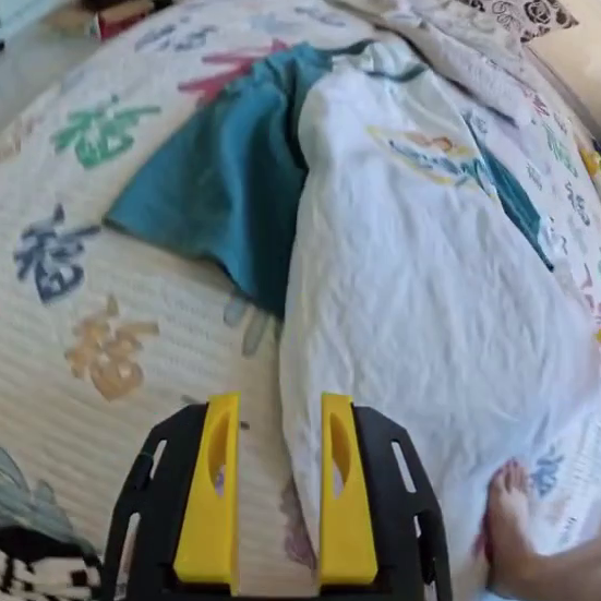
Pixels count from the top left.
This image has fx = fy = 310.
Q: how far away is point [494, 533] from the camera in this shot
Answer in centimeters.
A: ~24.3 cm
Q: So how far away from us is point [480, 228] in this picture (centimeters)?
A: ~30.9 cm
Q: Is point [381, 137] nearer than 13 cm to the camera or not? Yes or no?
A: no
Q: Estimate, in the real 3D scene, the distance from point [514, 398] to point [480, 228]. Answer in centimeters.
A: ~18.3 cm
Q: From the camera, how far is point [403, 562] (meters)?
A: ~0.049 m
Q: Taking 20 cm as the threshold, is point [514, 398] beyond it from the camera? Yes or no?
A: yes
